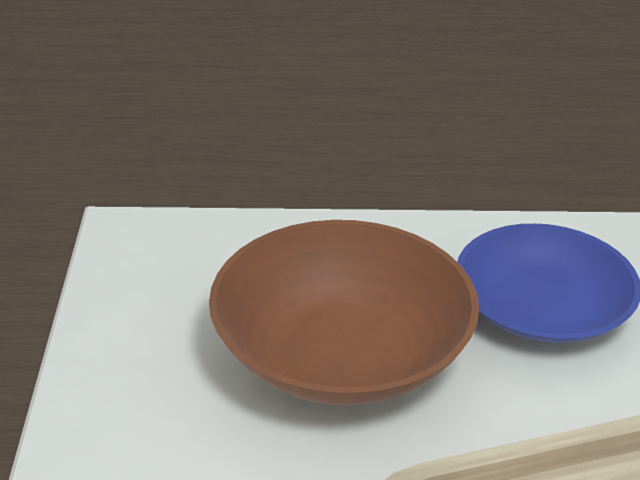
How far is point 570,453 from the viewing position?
0.44m

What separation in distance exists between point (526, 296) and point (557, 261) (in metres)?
0.03

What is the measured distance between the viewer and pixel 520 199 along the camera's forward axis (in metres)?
1.70

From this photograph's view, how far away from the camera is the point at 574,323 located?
50.9cm

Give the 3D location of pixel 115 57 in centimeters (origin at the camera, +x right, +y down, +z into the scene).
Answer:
(-36.7, -32.8, 204.2)

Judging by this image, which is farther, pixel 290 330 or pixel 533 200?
pixel 533 200

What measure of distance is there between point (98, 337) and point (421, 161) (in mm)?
1314

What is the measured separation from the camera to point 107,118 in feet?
6.14

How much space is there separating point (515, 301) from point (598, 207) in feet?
3.98

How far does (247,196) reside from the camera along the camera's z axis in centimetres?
169.6

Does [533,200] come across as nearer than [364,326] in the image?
No

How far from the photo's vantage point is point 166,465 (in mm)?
444

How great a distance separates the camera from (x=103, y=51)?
2060 millimetres

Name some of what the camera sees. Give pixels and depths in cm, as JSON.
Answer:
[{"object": "bowl", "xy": [343, 310], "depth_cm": 51.4}]

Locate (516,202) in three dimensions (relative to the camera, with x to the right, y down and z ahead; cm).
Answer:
(29.3, -5.6, 169.5)

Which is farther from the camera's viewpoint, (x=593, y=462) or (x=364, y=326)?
(x=364, y=326)

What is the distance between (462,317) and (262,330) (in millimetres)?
87

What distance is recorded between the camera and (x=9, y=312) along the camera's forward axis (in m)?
1.48
